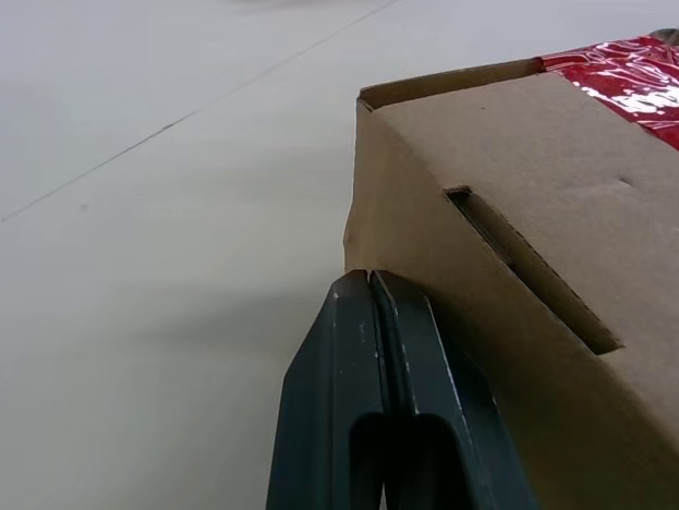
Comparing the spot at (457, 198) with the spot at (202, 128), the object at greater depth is the spot at (202, 128).
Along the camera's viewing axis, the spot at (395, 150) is nine centimetres out.
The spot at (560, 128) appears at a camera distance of nine centimetres.
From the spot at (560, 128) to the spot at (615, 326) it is five centimetres.
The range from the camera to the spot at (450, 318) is eight centimetres.
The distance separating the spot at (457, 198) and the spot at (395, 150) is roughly two centimetres.
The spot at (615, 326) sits six centimetres from the camera.
